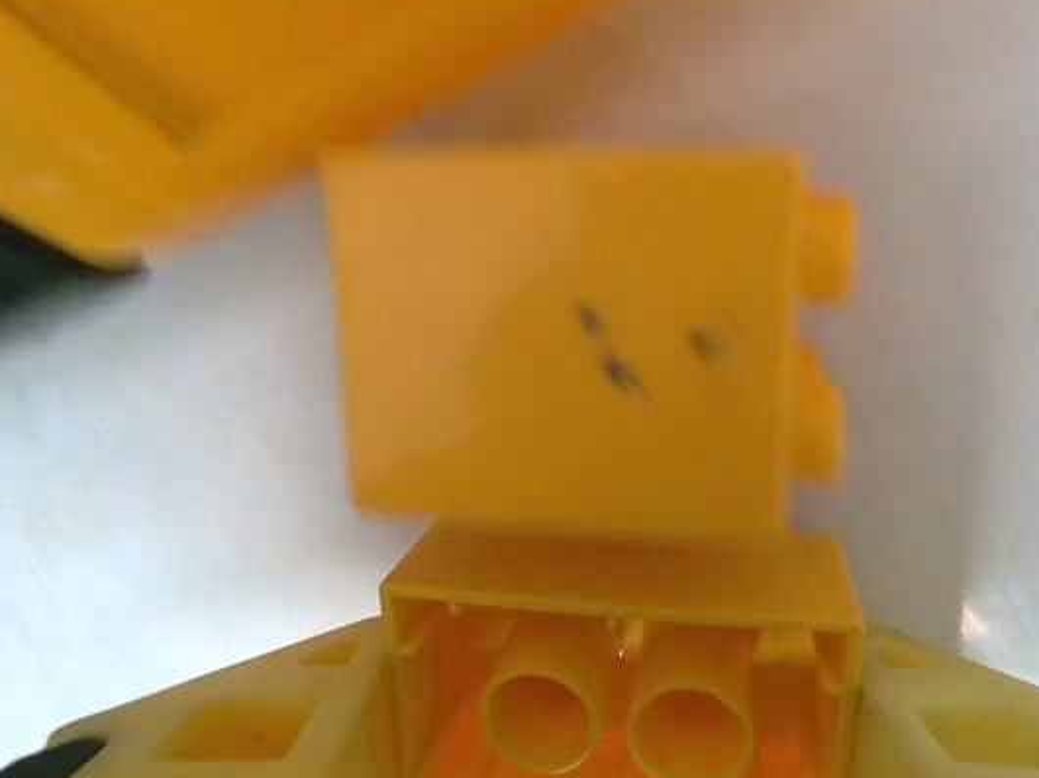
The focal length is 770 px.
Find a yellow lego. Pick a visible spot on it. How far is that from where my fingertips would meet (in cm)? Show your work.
Where the fingertips would meet: at (619, 661), depth ≈ 9.4 cm
Yellow lego: at (622, 592), depth ≈ 7.6 cm
Forward = object depth − fingertip depth = 7.6 − 9.4 = -1.8 cm
Right of the fingertips ≈ 0.0 cm
Down from the fingertips ≈ -1.3 cm
Total distance = √(forward² + right² + down²) = √((-1.8)² + 0.0² + (-1.3)²) = 2.2 cm
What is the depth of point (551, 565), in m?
0.079
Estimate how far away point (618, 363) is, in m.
0.062
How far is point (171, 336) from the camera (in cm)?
10.3
